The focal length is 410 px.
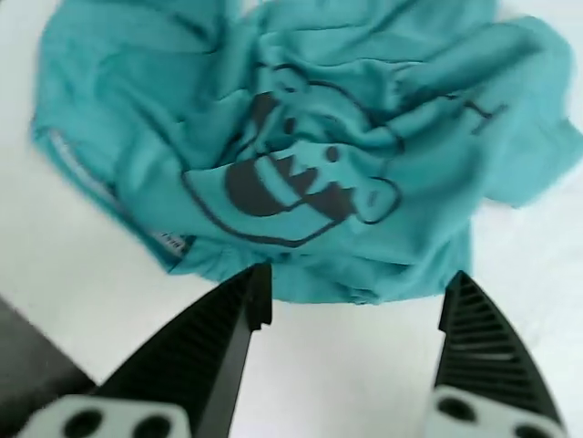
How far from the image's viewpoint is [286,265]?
0.23 metres

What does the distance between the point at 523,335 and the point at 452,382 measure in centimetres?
17.3

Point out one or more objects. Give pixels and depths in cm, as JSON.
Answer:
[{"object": "crumpled teal shirt", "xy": [301, 146], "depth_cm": 22.2}]

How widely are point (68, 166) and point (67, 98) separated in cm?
4.3

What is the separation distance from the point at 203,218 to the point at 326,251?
0.225 ft

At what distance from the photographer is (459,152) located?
18.7 cm

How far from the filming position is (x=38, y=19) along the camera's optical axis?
0.28 m

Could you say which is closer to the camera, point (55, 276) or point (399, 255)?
point (399, 255)

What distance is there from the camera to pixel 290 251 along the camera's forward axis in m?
0.22

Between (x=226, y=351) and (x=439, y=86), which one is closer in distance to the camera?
(x=226, y=351)

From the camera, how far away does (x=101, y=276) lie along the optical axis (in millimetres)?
273

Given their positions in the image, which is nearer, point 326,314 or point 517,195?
point 517,195

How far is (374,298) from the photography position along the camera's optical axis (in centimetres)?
21.4

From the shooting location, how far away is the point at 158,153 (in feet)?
0.80

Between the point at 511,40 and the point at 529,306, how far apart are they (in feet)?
0.45

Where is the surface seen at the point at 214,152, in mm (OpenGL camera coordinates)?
(-47, 40, -249)

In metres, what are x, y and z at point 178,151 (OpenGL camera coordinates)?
(-0.069, 0.042, -0.250)

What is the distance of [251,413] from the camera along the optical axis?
254 mm
